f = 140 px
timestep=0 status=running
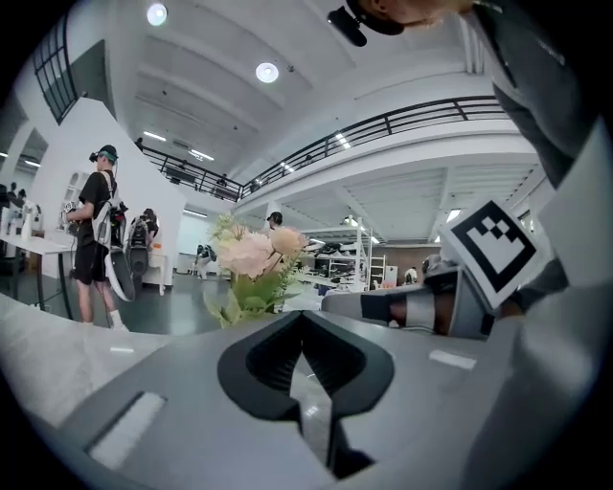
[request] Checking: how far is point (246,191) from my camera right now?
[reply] Roughly 5.24 meters.
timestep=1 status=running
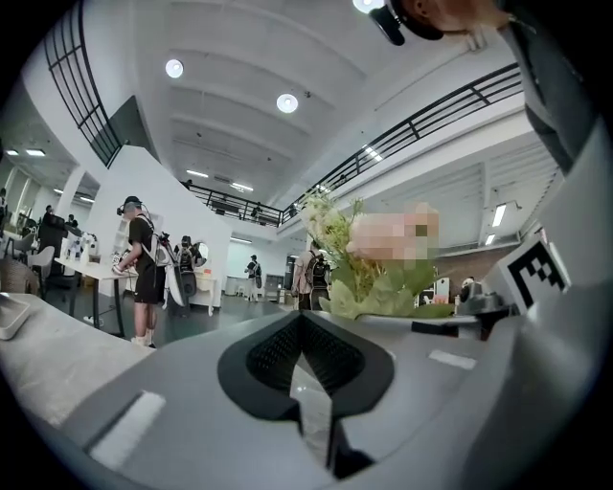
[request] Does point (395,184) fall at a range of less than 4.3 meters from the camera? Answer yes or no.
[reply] Yes
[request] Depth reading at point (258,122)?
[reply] Its depth is about 4.27 meters.
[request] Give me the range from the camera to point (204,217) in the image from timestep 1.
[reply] About 3.04 meters from the camera.
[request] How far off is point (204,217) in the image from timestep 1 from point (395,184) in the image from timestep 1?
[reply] That's roughly 3.87 meters.
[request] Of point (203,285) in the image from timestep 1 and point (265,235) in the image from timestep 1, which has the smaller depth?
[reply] Point (203,285) in the image from timestep 1 is the nearer one.
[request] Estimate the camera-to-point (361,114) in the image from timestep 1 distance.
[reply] I'd say 2.85 meters.
